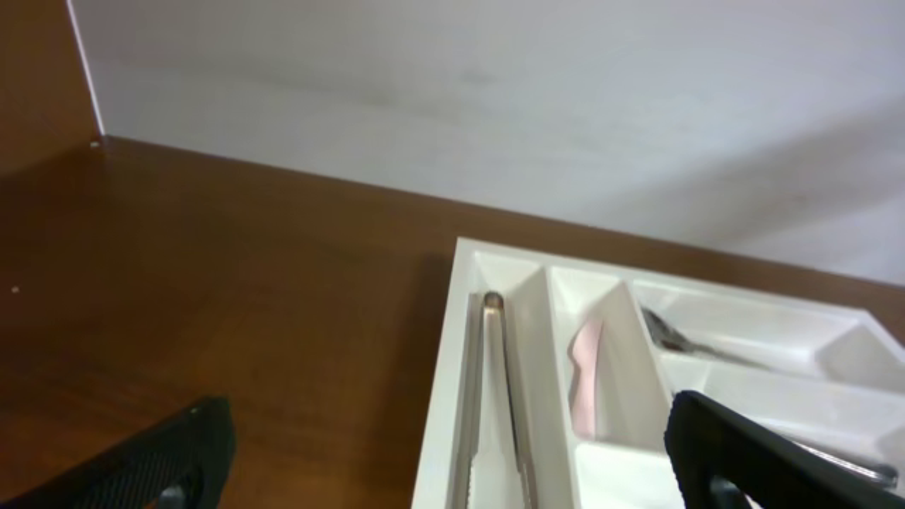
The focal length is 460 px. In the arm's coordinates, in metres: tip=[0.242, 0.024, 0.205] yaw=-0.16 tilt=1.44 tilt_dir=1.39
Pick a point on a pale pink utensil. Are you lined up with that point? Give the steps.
Pale pink utensil: pixel (586, 344)
Going straight down, the gripper lands: below the image
Gap right in the image ≈ 0.159 m
Gap up in the image ≈ 0.253 m
Image right, in the arm's axes = (cos(yaw), sin(yaw)) = (cos(-0.16), sin(-0.16)) = (0.987, -0.159)
Image up, in the arm's axes = (-sin(yaw), cos(yaw)) = (0.159, 0.987)
Move = gap right · image right + gap up · image up = 0.159 · (0.987, -0.159) + 0.253 · (0.159, 0.987) = (0.197, 0.224) m
New position = tip + move = (0.242, 0.024) + (0.197, 0.224) = (0.439, 0.248) m
Length of the move = √(0.197² + 0.224²) = 0.298 m
Lined up (within 0.02 m)? 0.298 ≥ 0.02, so no
